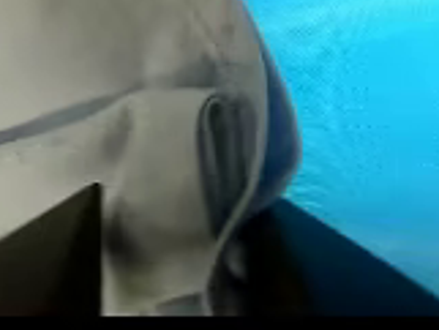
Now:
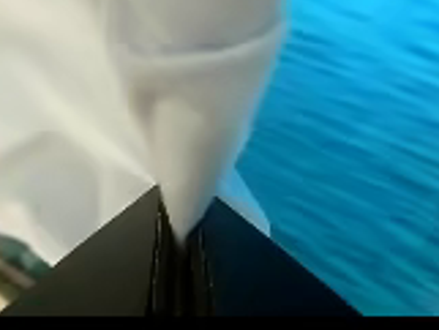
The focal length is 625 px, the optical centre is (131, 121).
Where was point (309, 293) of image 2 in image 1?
on the gripper
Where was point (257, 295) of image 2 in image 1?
on the gripper
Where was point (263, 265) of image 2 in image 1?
on the gripper
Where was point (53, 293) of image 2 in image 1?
on the gripper
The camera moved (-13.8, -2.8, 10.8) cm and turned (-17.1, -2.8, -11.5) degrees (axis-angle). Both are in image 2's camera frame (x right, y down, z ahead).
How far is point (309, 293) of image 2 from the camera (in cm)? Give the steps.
In image 1: it moves with the camera, so can't triangulate
Estimated depth ≈ 11.1 cm
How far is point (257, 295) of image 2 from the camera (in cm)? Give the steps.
In image 1: it moves with the camera, so can't triangulate
Estimated depth ≈ 11.0 cm
